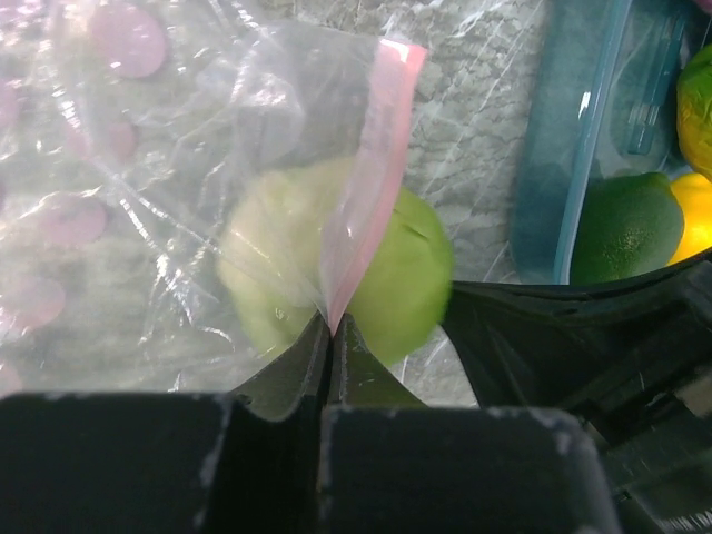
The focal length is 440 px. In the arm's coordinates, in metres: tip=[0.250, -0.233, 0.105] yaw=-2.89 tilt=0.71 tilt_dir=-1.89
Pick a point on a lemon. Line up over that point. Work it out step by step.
Lemon: at (691, 188)
Going straight down, the gripper lands at: (269, 255)
Error right in the image ≈ 0.272 m
Error up in the image ≈ 0.031 m
Image right, in the arm's axes = (cos(yaw), sin(yaw)) = (cos(-2.89), sin(-2.89)) = (-0.969, -0.249)
Image up, in the arm's axes = (-sin(yaw), cos(yaw)) = (0.249, -0.969)
Move = error right × image right + error up × image up = 0.272 × (-0.969, -0.249) + 0.031 × (0.249, -0.969) = (-0.256, -0.098) m
Goal = tip + move = (0.250, -0.233) + (-0.256, -0.098) = (-0.006, -0.331) m
Length of the move = √((-0.256)² + (-0.098)²) = 0.274 m
Lined up before the move (within 0.02 m)? 0.274 ≥ 0.02, so no
